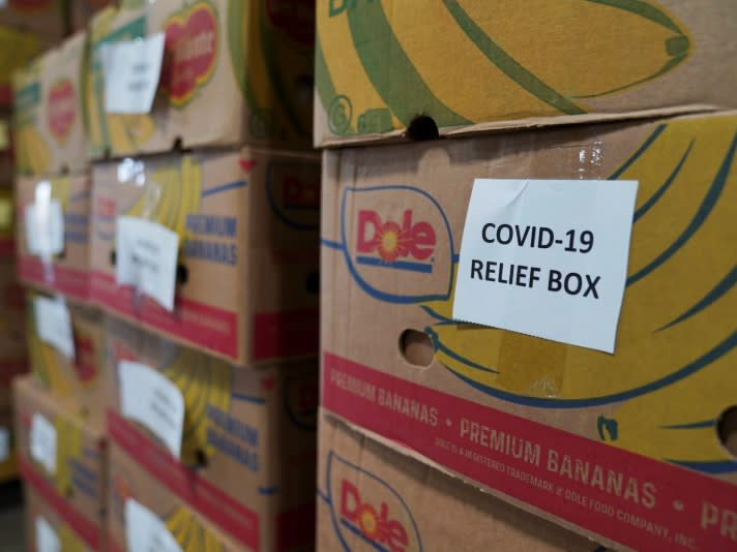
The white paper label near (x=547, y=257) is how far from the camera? The depth is 57.6 cm.
